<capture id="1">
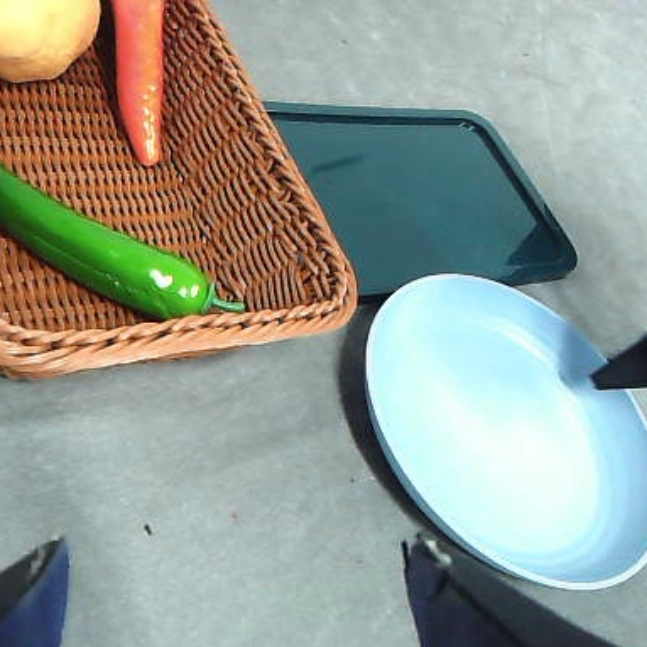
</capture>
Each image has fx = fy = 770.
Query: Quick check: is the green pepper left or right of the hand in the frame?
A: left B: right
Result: A
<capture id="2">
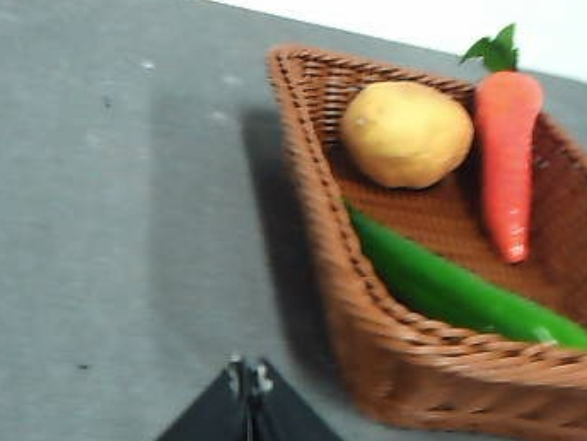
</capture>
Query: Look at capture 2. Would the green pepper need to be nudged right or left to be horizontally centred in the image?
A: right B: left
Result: B
